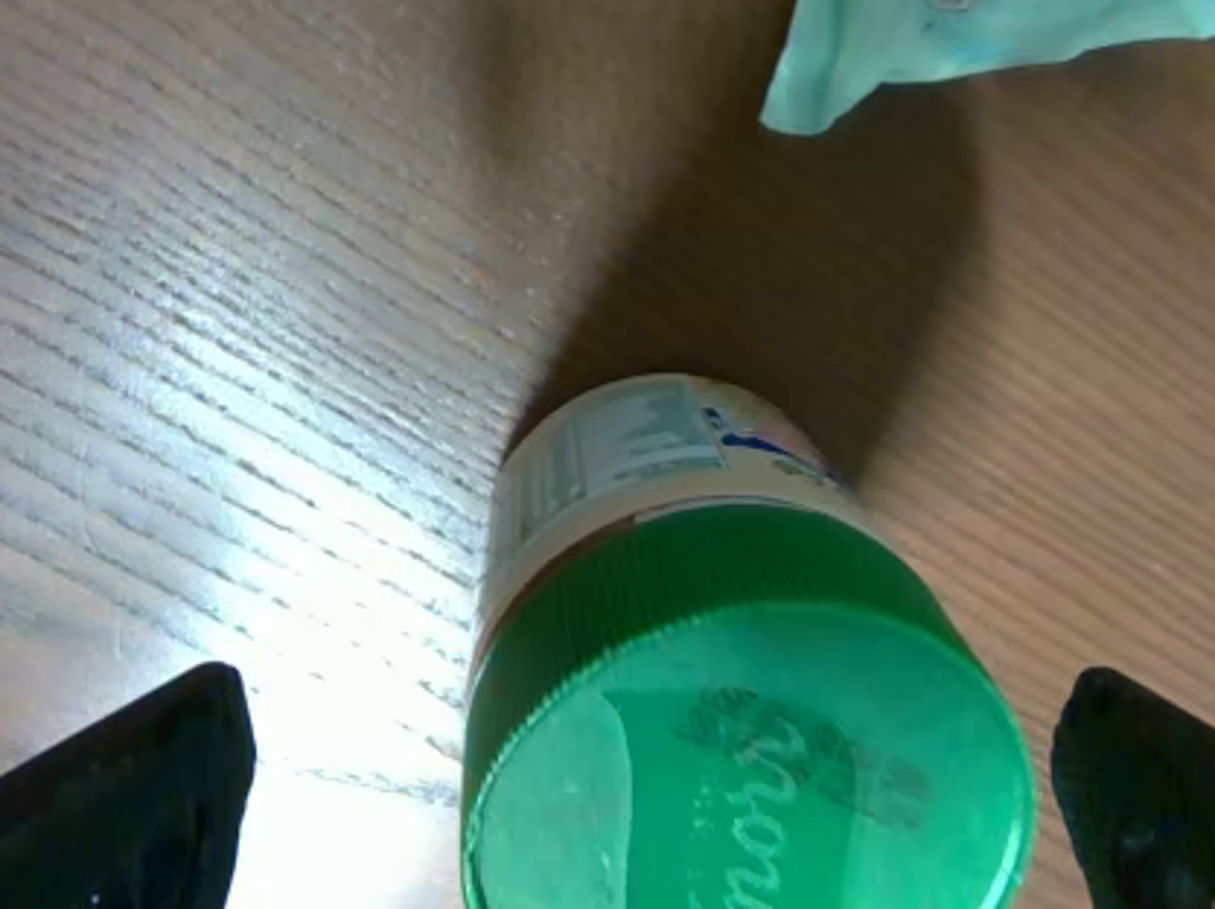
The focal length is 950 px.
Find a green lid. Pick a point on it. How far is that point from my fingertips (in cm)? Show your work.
Where the fingertips would meet: at (638, 721), depth ≈ 9.5 cm
Green lid: at (747, 744), depth ≈ 9.9 cm
Ahead = object depth - fingertip depth = 9.9 - 9.5 = 0.4 cm
Right of the fingertips ≈ 1.1 cm
Down from the fingertips ≈ 0.4 cm
Total distance = √(ahead² + right² + down²) = √(0.4² + 1.1² + 0.4²) = 1.2 cm
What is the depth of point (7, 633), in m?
0.17
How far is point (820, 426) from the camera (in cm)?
18.3
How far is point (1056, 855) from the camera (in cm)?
22.4
